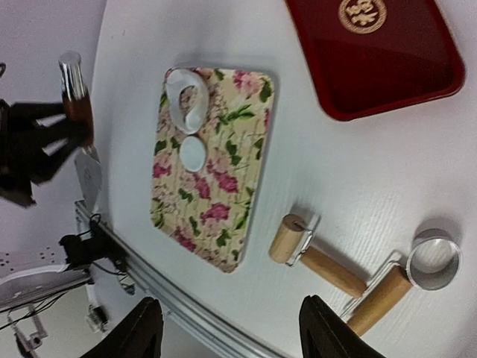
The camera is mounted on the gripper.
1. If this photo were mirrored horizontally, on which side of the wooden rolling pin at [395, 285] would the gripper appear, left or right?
right
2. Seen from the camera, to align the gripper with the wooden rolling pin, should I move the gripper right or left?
right
